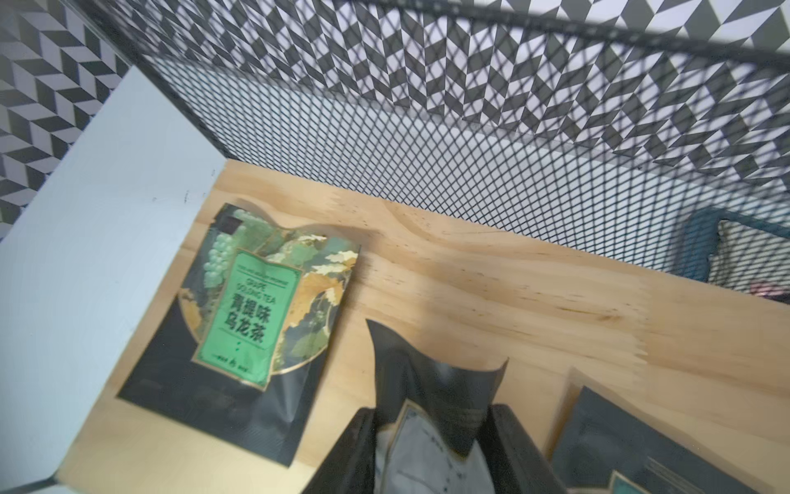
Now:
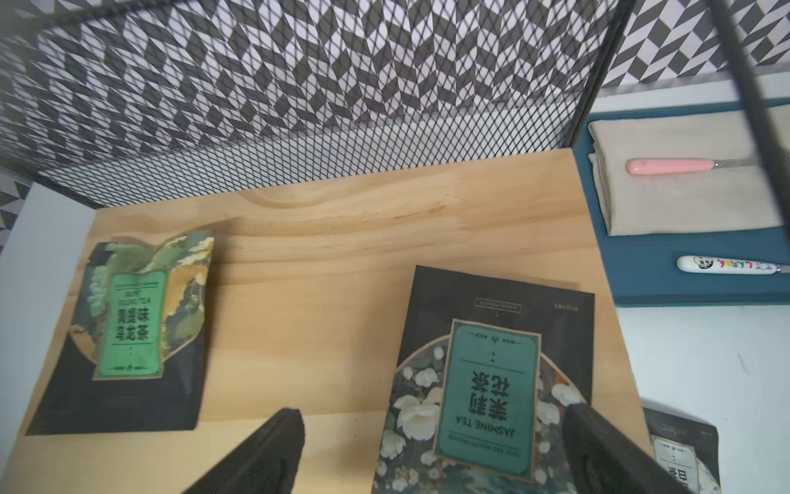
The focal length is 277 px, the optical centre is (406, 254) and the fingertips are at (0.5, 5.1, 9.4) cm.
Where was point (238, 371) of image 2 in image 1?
[345, 415]
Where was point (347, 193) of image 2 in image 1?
[508, 253]
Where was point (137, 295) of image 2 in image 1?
[262, 289]
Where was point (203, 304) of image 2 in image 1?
[329, 327]
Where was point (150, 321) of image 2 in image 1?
[269, 324]
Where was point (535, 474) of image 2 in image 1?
out of view
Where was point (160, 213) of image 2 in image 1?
[293, 190]
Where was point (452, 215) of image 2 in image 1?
[628, 333]
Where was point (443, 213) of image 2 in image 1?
[618, 327]
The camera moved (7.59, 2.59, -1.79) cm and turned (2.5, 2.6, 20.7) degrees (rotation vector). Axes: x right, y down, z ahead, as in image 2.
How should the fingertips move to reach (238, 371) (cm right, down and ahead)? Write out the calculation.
Same point in image 1: (345, 415)
Lens distortion: small
Corrected for the turn = (345, 415) rotated by (-2.5, -2.6, -20.7) degrees = (396, 446)
Disparity in x = 396 - 238 = 158 px
Pixels from centre = 396 - 406 = -10 px
Depth = (focal length * move right - pixels from centre * move ahead) / disparity = (277 * 7.59 - (-10) * (-1.79)) / 158 = (2102.43 - 17.9) / 158 = 2084.53 / 158 = 13.2 cm
Right of the camera: about -8.1 cm
Down from the camera: about 5.2 cm
Offset = (right, down, depth) - fingertips = (-8.1, 5.2, 13.2) - (0.5, 5.1, 9.4) = (-8.6, 0.1, 3.8) cm
If I closed now, would that point be between the fingertips? no
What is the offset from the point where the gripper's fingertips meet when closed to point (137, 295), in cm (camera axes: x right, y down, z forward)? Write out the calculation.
Same point in image 1: (262, 289)
Lens distortion: small
Corrected for the turn = (262, 289) rotated by (-2.5, -2.6, -20.7) degrees = (269, 355)
Disparity in x = 269 - 137 = 132 px
Pixels from centre = 269 - 406 = -137 px
Depth = (focal length * move right - pixels from centre * move ahead) / disparity = (277 * 7.59 - (-137) * (-1.79)) / 132 = (2102.43 - 245.23) / 132 = 1857.2 / 132 = 14.1 cm
Right of the camera: about -13.8 cm
Down from the camera: about 1.9 cm
Offset = (right, down, depth) - fingertips = (-13.8, 1.9, 14.1) - (0.5, 5.1, 9.4) = (-14.3, -3.2, 4.7) cm
If I closed now, would that point be between the fingertips? no
